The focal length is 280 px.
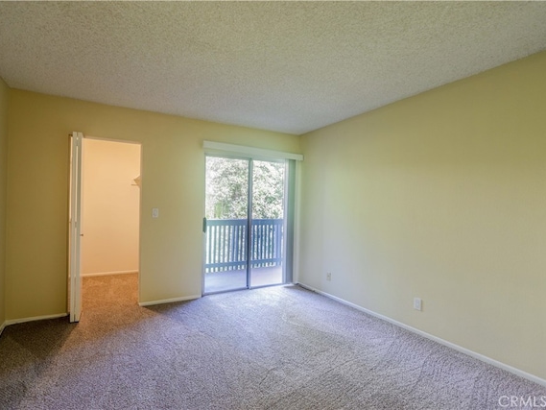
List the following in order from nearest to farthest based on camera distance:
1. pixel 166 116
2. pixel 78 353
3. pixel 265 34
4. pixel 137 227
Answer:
pixel 265 34
pixel 78 353
pixel 166 116
pixel 137 227

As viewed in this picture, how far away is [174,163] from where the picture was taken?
11.8ft

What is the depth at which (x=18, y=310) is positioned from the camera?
2820mm

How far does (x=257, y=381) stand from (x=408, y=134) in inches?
105

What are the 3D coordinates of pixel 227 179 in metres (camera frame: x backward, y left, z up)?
(-4.06, 0.65, 0.37)

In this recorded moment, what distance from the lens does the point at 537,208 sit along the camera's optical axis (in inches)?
82.8

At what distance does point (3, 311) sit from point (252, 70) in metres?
3.30

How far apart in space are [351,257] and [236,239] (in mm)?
1634

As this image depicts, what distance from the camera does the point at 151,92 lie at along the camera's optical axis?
283cm

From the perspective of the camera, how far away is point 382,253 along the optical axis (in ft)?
10.5

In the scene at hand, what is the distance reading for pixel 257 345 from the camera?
2534 millimetres

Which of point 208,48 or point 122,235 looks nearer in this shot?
point 208,48

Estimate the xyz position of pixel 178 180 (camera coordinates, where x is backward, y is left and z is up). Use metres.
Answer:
(-3.62, 1.23, 0.31)

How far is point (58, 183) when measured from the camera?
2.97 m

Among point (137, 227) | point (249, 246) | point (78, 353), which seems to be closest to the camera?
point (78, 353)

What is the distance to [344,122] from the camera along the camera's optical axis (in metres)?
3.71

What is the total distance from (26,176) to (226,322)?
255cm

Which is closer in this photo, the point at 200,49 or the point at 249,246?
the point at 200,49

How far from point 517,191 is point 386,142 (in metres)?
1.30

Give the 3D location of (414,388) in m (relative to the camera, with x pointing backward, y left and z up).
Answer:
(-2.01, -0.98, -1.28)

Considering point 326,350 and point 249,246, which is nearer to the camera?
point 326,350

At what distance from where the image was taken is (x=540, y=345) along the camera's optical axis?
2.09m

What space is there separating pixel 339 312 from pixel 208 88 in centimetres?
284
